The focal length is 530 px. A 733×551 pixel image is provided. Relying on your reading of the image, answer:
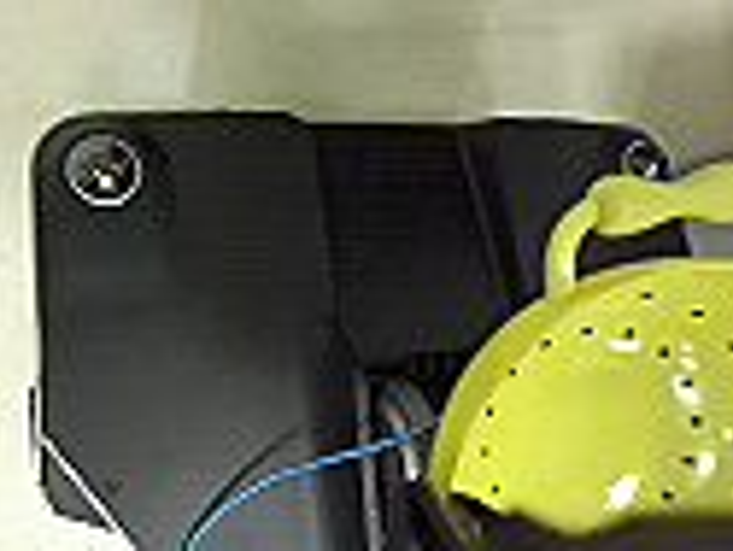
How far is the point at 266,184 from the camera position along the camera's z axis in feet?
1.457

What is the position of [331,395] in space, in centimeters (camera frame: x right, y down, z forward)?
(-2.8, 9.2, 40.8)

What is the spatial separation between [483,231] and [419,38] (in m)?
0.459

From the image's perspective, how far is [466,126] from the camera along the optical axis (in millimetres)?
574

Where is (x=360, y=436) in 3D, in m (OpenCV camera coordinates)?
(-0.005, 0.114, 0.376)

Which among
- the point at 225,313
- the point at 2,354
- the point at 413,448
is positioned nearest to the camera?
the point at 413,448

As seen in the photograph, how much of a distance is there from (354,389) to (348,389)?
0.040 ft

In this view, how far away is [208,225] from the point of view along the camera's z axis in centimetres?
42.4

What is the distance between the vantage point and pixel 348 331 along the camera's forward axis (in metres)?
0.468

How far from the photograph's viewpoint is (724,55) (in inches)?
43.50

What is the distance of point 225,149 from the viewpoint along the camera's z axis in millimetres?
440

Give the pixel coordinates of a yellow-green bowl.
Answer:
(642, 395)

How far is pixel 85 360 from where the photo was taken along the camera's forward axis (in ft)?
1.254

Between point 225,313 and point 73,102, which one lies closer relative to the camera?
point 225,313

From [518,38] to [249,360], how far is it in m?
0.789

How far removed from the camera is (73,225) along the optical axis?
1.288 feet

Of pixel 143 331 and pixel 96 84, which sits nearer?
pixel 143 331

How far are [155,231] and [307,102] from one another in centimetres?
43.8
